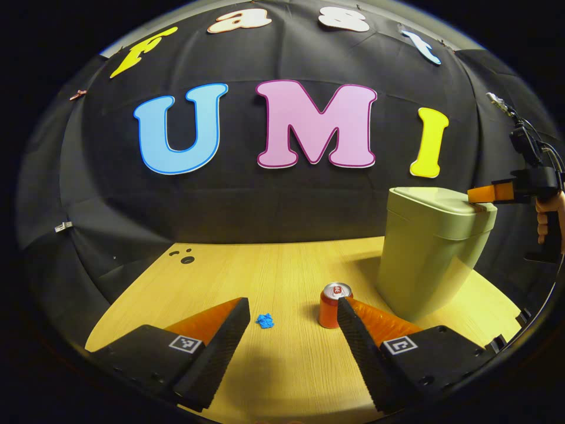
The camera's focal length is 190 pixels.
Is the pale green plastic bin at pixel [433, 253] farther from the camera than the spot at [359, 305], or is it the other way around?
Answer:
pale green plastic bin at pixel [433, 253]
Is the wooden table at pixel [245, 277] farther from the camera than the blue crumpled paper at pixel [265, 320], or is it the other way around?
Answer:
wooden table
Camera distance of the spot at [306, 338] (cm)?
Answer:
29
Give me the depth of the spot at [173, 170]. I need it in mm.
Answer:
529
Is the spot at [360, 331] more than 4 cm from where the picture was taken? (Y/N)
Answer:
Y
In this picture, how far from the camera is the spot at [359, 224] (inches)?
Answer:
25
